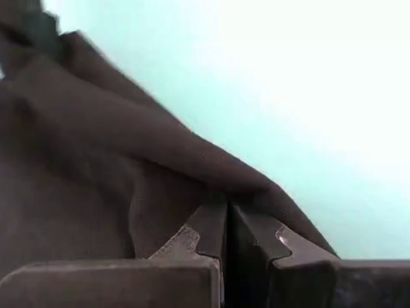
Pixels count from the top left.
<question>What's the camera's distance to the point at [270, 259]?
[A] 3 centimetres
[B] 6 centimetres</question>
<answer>B</answer>
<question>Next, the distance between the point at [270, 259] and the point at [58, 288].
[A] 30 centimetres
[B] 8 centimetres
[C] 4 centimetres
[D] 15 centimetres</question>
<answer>C</answer>
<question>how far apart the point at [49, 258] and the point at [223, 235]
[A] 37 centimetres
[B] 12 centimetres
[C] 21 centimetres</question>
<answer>B</answer>
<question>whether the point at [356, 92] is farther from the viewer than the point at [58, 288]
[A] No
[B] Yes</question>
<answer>B</answer>
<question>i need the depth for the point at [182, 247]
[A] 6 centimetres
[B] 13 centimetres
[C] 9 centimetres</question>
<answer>A</answer>
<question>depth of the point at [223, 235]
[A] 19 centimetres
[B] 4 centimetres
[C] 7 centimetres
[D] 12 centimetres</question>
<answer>C</answer>
